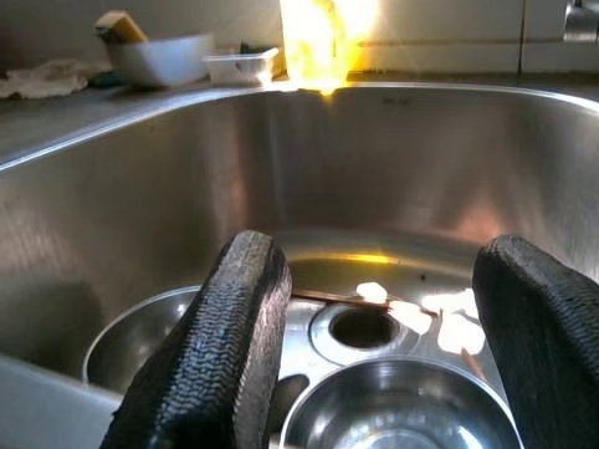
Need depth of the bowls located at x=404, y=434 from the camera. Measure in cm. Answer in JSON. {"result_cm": 37.6}
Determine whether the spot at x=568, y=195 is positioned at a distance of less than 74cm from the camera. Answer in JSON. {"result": true}
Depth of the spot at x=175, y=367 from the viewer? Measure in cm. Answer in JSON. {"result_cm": 6.2}
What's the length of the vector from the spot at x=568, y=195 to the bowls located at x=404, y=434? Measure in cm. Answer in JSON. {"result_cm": 24.5}
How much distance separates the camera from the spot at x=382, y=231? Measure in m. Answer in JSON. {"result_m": 0.598}
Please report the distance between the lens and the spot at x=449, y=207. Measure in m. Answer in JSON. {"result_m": 0.550}
